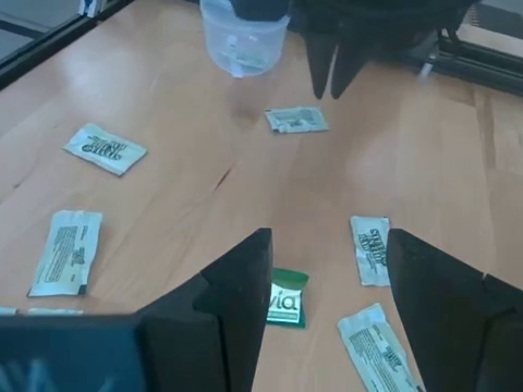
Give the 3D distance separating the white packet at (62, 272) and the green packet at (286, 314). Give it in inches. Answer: 5.8 in
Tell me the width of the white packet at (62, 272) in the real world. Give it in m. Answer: 0.034 m
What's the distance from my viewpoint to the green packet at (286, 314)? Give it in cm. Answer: 23.2 cm
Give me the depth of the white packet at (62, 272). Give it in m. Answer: 0.228 m
